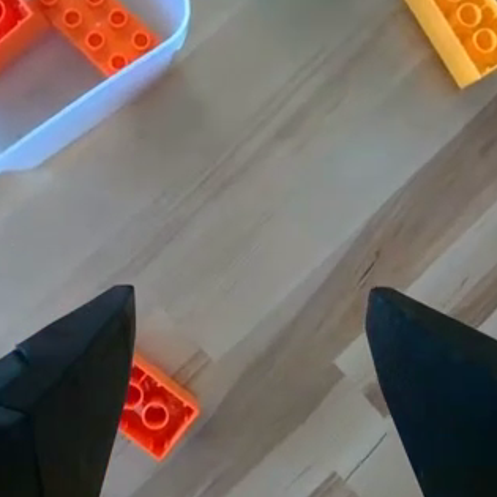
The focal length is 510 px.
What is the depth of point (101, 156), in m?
0.28
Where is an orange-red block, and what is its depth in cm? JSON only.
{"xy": [152, 403], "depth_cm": 25.2}
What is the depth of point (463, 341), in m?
0.08
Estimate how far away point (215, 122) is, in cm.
28.2
